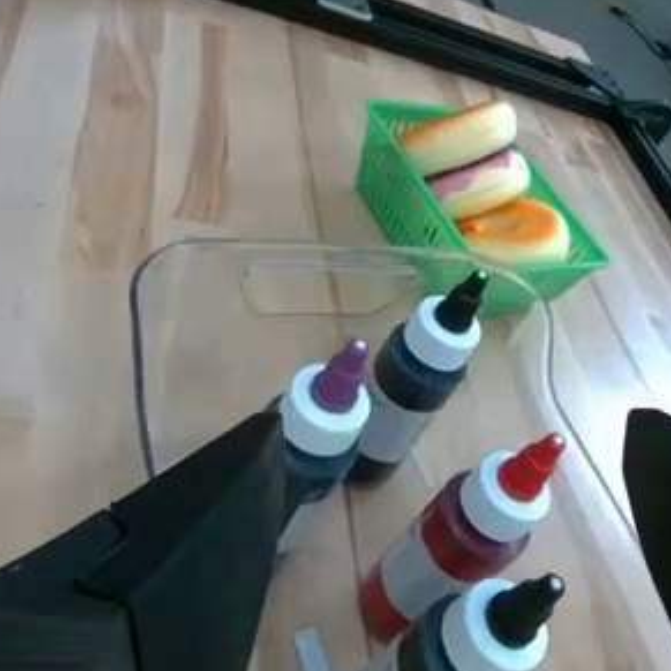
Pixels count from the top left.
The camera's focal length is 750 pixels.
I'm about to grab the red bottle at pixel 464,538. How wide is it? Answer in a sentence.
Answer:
The estimated width of the red bottle at pixel 464,538 is 3.2 cm.
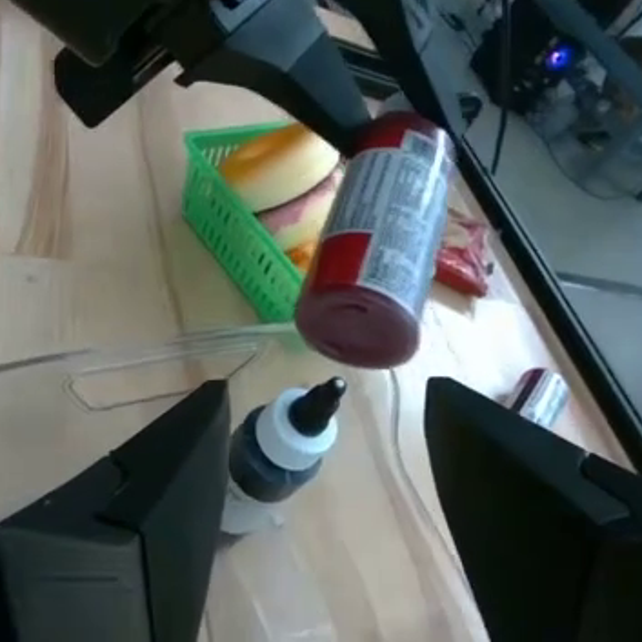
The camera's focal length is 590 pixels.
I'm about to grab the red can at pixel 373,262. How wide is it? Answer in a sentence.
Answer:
The estimated width of the red can at pixel 373,262 is 3.1 cm.
